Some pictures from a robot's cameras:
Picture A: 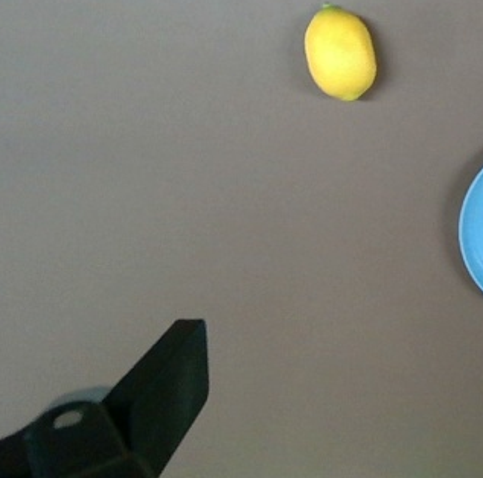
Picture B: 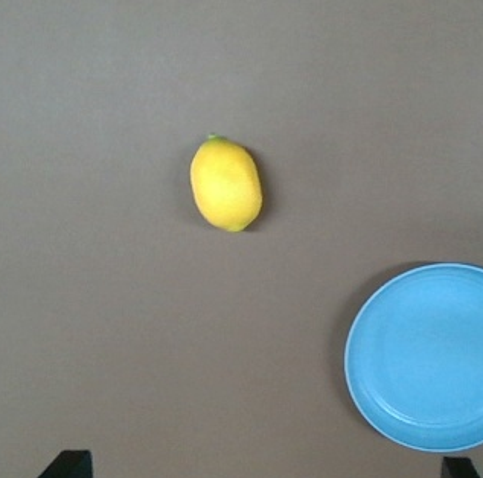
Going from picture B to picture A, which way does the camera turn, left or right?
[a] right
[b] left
b
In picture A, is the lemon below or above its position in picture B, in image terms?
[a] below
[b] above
b
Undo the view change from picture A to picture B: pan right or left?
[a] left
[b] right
a
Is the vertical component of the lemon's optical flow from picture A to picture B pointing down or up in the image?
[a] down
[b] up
a
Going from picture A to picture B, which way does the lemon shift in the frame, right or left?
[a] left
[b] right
a
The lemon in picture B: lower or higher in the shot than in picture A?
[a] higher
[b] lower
b
